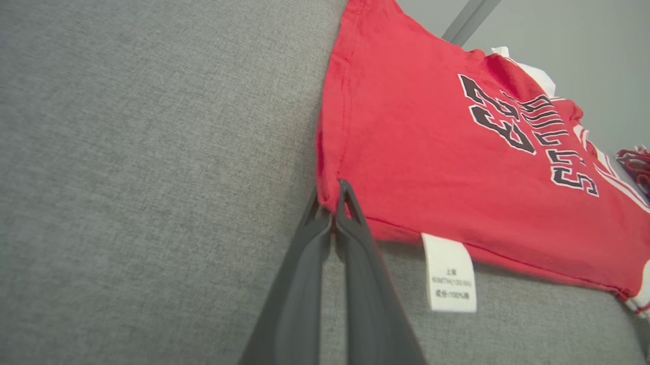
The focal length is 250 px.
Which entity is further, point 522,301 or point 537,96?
point 537,96

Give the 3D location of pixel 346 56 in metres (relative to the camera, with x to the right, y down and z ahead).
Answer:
(0.015, -0.094, 0.198)

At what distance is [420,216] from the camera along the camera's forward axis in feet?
0.480

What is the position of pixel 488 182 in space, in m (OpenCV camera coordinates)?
(0.120, 0.007, 0.184)

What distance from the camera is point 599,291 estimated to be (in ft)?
0.614

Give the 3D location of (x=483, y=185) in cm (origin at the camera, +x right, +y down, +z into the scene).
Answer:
(11.5, 0.9, 18.0)

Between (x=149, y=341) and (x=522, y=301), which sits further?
(x=522, y=301)

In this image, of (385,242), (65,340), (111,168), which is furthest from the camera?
(385,242)

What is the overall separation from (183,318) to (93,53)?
5.38 inches

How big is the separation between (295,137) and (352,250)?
0.085 meters

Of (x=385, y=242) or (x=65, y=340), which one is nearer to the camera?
(x=65, y=340)

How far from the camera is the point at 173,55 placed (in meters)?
0.138

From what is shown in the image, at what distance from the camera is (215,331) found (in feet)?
0.294

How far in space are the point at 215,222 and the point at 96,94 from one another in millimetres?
84

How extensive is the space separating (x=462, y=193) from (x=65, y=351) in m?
0.206

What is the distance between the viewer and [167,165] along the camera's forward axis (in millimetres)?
109

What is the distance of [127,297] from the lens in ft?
0.277

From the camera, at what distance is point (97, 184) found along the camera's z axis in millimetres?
95

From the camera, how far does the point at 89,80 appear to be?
113 mm

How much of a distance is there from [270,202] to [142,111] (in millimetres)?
75

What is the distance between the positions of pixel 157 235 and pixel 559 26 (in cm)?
96.0

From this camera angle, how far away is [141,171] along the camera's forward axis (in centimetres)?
10.4

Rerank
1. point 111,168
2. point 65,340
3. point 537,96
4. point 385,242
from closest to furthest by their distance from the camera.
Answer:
point 65,340 → point 111,168 → point 385,242 → point 537,96
